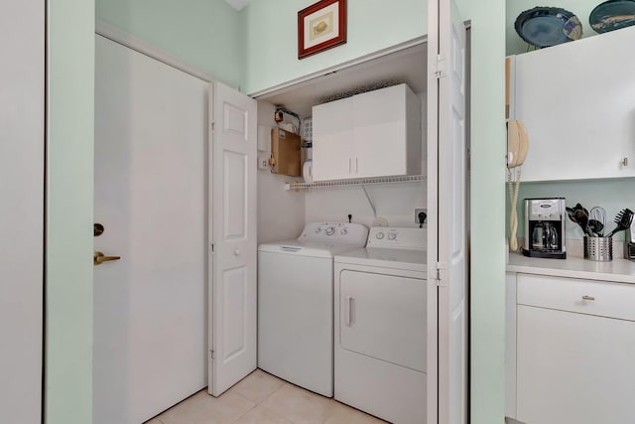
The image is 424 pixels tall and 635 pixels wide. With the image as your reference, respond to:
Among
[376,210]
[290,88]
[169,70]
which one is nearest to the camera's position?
[169,70]

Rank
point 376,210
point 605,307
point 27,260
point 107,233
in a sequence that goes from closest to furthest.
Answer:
point 27,260
point 605,307
point 107,233
point 376,210

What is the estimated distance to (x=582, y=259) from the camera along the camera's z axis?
1591mm

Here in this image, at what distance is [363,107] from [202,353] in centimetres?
214

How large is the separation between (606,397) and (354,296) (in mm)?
1236

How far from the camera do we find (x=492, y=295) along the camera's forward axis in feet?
4.44

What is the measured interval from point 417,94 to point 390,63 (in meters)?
0.64

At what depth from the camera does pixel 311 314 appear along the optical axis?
6.47ft

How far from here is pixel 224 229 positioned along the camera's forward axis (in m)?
1.99

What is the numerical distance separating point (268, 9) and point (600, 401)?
3000mm

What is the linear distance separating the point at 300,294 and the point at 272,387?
71cm

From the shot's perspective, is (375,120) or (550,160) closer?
(550,160)

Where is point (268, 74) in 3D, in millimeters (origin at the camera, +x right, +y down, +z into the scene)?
(-365, -1018, 2090)

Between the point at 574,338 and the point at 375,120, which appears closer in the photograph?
the point at 574,338

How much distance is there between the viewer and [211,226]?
6.31ft

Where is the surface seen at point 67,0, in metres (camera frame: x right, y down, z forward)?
(-0.72, -0.61, 0.81)

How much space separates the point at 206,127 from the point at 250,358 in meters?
1.78

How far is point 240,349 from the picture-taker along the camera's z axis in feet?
6.93

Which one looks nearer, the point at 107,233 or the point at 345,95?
the point at 107,233

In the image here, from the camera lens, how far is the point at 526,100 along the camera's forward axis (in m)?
1.66

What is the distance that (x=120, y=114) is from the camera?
60.3 inches

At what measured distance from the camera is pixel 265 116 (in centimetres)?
251

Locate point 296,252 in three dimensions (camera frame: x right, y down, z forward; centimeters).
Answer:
(-16, 30, 207)
